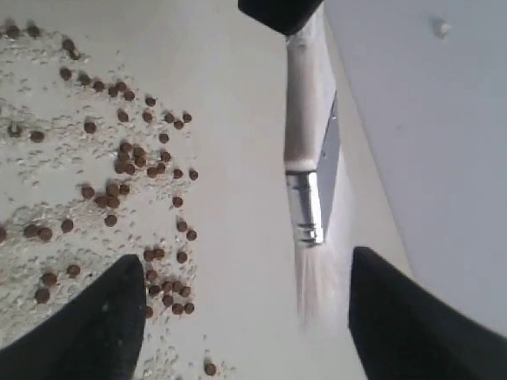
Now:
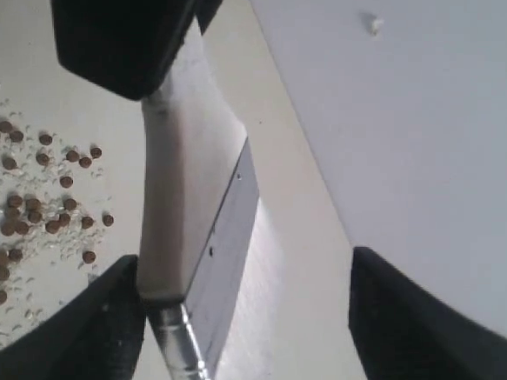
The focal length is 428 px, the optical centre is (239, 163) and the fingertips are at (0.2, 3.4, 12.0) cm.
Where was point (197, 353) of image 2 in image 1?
[313, 214]
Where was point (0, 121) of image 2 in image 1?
[118, 81]
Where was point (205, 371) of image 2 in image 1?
[318, 230]
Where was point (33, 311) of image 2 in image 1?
[134, 237]
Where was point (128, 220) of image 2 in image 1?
[208, 178]
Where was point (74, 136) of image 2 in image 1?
[172, 102]
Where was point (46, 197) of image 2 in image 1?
[148, 148]
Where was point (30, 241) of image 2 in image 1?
[134, 180]
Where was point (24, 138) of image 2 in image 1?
[135, 98]
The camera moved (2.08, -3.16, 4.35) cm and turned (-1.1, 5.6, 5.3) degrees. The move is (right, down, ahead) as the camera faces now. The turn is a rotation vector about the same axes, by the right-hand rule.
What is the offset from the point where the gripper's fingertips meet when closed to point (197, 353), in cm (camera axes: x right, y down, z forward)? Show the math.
In image 1: (313, 214)
Lens distortion: small
Corrected for the turn = (313, 214) rotated by (1.1, -5.6, -5.3) degrees = (274, 200)
Shift in y = 200 - 353 = -153 px
Pixels from centre = 200 - 163 = 37 px
Depth = (focal length * move down - pixels from centre * move ahead) / shift = (428 * (-3.16) - 37 * 4.35) / (-153) = (-1352.48 - 160.95) / (-153) = -1513.43 / (-153) = 9.9 cm
Right of the camera = (x - centre x) * depth / focal length = (197 - 239) * 9.9 / 428 = -1.0 cm
Down from the camera = (y - centre y) * depth / focal length = (353 - 163) * 9.9 / 428 = 4.4 cm
From the fingertips = (right, down, depth) - fingertips = (-1.0, 4.4, 9.9) - (0.2, 3.4, 12.0) = (-1.2, 1.0, -2.1) cm
Would closing now pinch that exact spot? yes
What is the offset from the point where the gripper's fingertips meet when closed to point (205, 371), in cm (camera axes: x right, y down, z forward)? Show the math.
In image 1: (318, 230)
Lens distortion: small
Corrected for the turn = (318, 230) rotated by (1.1, -5.6, -5.3) degrees = (281, 215)
Shift in y = 215 - 371 = -156 px
Pixels from centre = 215 - 163 = 52 px
Depth = (focal length * move down - pixels from centre * move ahead) / shift = (428 * (-3.16) - 52 * 4.35) / (-156) = (-1352.48 - 226.2) / (-156) = -1578.68 / (-156) = 10.1 cm
Right of the camera = (x - centre x) * depth / focal length = (205 - 239) * 10.1 / 428 = -0.8 cm
Down from the camera = (y - centre y) * depth / focal length = (371 - 163) * 10.1 / 428 = 4.9 cm
From the fingertips = (right, down, depth) - fingertips = (-0.8, 4.9, 10.1) - (0.2, 3.4, 12.0) = (-1.0, 1.5, -1.9) cm
Would closing now pinch that exact spot? yes
